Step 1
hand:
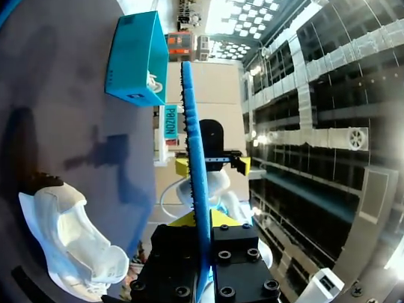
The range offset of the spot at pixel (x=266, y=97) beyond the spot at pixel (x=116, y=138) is 5.96 meters.
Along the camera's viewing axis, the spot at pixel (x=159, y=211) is 2.23 meters out.
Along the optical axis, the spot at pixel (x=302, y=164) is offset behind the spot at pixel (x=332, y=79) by 1.58 meters.
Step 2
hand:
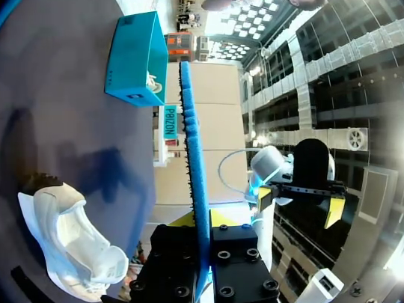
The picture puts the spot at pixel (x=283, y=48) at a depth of 4.94 meters.
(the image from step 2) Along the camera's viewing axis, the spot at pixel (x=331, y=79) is 3.29 meters out.
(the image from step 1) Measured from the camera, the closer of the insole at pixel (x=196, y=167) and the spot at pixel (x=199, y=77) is the insole at pixel (x=196, y=167).
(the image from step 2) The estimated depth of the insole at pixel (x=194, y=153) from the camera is 0.08 meters.
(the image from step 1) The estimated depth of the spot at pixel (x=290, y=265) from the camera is 4.33 meters.
